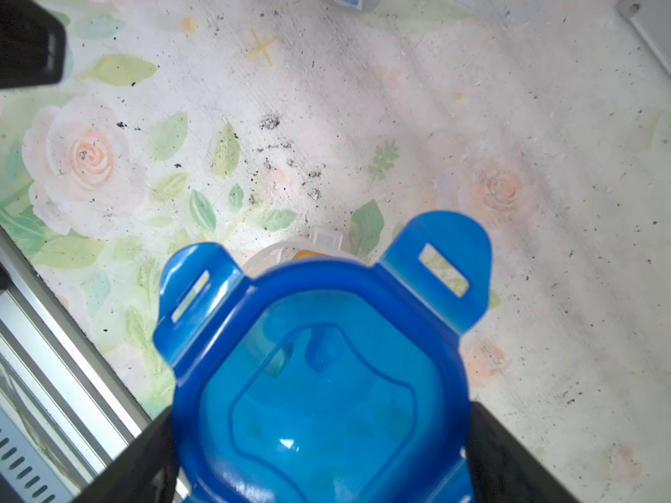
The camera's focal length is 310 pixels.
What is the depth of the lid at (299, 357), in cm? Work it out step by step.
Actual size: about 8.1 cm
Edges: (163, 357), (460, 357)
Apparent size = 460 - 163 = 297 px
Depth = focal length * actual size / apparent size = 310 * 8.1 / 297 = 8.5 cm
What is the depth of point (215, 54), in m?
0.267
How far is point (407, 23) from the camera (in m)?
0.270
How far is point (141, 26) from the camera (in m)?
0.264
